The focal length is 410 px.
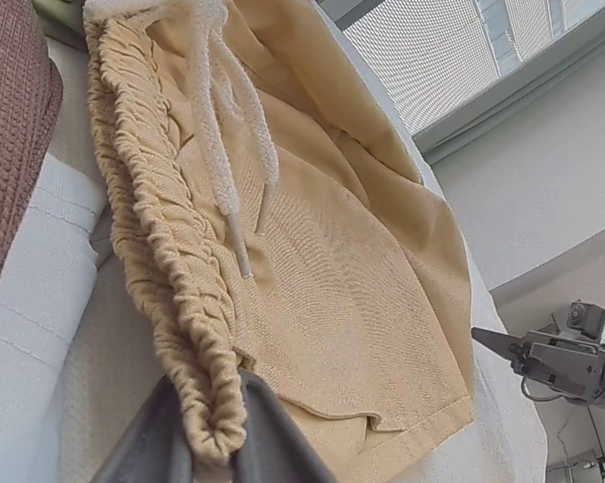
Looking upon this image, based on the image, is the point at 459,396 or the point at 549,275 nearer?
the point at 459,396

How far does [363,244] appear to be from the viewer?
0.27 meters

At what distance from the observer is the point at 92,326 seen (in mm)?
90

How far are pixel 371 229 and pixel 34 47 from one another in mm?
235

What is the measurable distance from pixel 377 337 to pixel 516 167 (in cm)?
217.2

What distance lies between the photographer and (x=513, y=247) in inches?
80.71

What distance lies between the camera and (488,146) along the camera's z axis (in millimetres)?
2133

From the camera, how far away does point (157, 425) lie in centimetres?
7.0

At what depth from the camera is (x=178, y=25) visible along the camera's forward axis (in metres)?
0.12

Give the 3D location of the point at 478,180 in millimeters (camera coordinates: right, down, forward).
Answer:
(951, -296, 2148)

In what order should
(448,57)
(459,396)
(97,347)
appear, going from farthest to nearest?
(448,57) → (459,396) → (97,347)

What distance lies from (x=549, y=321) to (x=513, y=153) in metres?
1.08

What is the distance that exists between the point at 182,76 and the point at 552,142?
2.34m

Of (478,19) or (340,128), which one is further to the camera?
(478,19)

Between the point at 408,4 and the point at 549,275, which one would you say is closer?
the point at 408,4

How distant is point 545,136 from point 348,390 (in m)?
2.29

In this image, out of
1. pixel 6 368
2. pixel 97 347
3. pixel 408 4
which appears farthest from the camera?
pixel 408 4

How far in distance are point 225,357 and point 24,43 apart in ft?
0.30

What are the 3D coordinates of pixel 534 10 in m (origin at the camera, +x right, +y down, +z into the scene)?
(1.177, -1.031, 1.679)

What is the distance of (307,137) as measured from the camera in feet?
0.78

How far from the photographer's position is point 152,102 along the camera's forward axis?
103 millimetres

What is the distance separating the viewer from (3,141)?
0.07 m

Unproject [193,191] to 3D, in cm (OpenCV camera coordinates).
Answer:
(-2.9, -1.3, 10.6)
